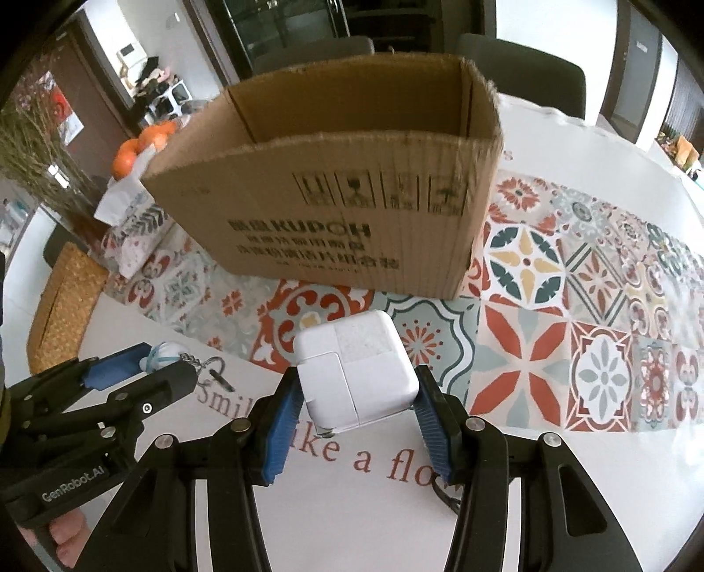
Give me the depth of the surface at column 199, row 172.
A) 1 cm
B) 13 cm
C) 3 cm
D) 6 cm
B)
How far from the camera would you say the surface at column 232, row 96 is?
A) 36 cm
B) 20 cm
B)
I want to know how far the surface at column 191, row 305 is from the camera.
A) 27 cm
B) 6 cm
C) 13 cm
A)
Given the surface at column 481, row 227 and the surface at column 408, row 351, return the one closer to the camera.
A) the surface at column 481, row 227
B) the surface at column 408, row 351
A)
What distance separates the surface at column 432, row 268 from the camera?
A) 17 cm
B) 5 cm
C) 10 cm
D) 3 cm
A)
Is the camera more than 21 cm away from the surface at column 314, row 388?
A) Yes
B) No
B)
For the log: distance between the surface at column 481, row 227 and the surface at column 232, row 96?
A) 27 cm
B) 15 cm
A)
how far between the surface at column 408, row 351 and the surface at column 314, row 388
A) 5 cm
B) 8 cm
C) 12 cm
C)
